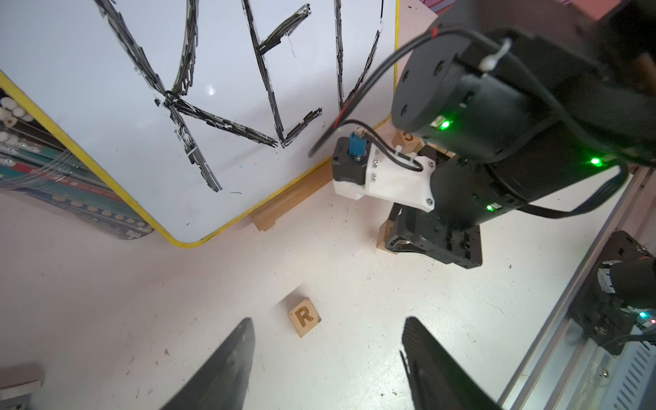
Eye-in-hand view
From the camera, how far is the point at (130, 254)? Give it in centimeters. 29.0 centimeters
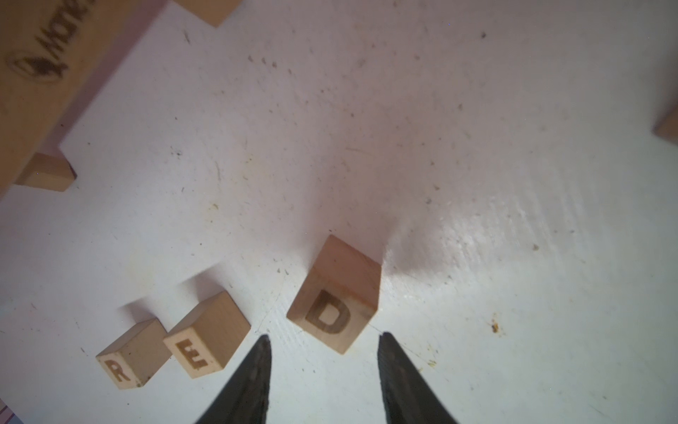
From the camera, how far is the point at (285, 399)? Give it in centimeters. 17.4 centimeters
